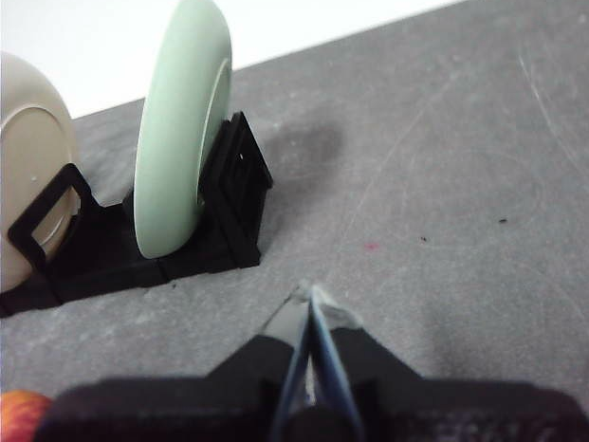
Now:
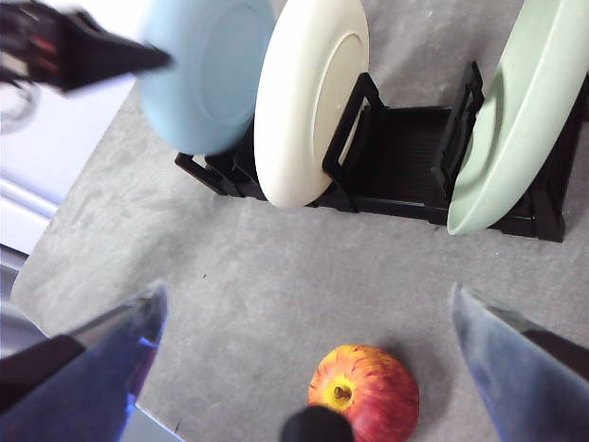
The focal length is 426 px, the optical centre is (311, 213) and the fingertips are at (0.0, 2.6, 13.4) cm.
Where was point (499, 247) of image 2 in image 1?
[205, 285]
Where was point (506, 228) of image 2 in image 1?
[211, 268]
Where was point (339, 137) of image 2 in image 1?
[33, 211]
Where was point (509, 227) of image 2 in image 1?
[214, 266]
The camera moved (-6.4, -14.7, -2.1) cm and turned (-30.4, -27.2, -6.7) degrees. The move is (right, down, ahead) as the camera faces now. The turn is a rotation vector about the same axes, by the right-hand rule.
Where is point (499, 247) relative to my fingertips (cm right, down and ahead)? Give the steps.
Match in image 1: (205, 285)
Lens distortion: small
With the camera's turn undone = (205, 285) rotated by (30.4, 27.2, 6.7) degrees = (422, 46)
Disparity in y = 46 - 247 = -201 px
Pixels from centre = 46 - 213 = -167 px
Depth = (focal length * move down - pixels from centre * move ahead) / disparity = (426 * (-14.7) - (-167) * (-2.1)) / (-201) = (-6262.2 - 350.7) / (-201) = -6612.9 / (-201) = 32.9 cm
Right of the camera = (x - centre x) * depth / focal length = (499 - 311) * 32.9 / 426 = 14.5 cm
Down from the camera = (y - centre y) * depth / focal length = (247 - 213) * 32.9 / 426 = 2.6 cm
Offset = (right, down, depth) - fingertips = (14.5, 2.6, 32.9) - (0.0, 2.6, 13.4) = (14.5, 0.0, 19.5) cm
Between the fingers? no
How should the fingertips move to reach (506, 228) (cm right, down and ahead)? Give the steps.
Match in image 1: (211, 268)
Lens distortion: small
With the camera's turn undone = (211, 268) rotated by (30.4, 27.2, 6.7) degrees = (431, 27)
Disparity in y = 27 - 228 = -201 px
Pixels from centre = 27 - 213 = -186 px
Depth = (focal length * move down - pixels from centre * move ahead) / disparity = (426 * (-14.7) - (-186) * (-2.1)) / (-201) = (-6262.2 - 390.6) / (-201) = -6652.8 / (-201) = 33.1 cm
Right of the camera ≈ 15.0 cm
Down from the camera ≈ 1.2 cm
Offset = (right, down, depth) - fingertips = (15.0, 1.2, 33.1) - (0.0, 2.6, 13.4) = (15.0, -1.4, 19.7) cm
Between the fingers? no
